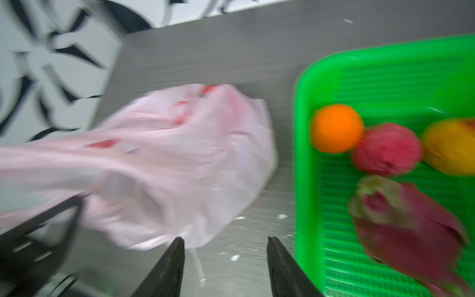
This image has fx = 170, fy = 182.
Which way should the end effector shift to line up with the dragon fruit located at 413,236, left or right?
right
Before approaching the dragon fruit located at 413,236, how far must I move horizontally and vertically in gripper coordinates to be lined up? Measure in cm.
right: 18.7 cm, then down: 6.2 cm
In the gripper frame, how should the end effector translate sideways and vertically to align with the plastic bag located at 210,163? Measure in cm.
left: 2.8 cm, then down: 2.7 cm
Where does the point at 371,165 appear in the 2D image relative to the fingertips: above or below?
above
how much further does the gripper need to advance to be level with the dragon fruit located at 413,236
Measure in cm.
5.4 cm
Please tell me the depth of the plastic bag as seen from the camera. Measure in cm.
22.2 cm
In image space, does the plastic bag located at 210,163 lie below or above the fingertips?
above
